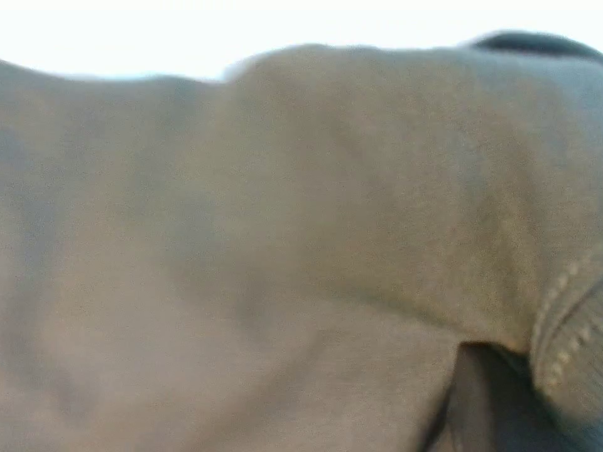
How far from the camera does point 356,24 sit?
25.5cm

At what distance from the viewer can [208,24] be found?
25.6cm

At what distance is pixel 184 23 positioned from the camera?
0.256 metres

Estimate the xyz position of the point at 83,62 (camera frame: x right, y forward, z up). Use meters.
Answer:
(-0.097, 0.257, 0.073)

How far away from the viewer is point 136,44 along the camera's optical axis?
257mm

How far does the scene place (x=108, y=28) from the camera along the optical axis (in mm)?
256

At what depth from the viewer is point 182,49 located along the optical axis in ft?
0.843

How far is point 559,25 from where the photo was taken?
0.255 meters

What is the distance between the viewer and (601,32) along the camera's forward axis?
256mm

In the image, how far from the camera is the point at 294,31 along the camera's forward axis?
25.6 centimetres
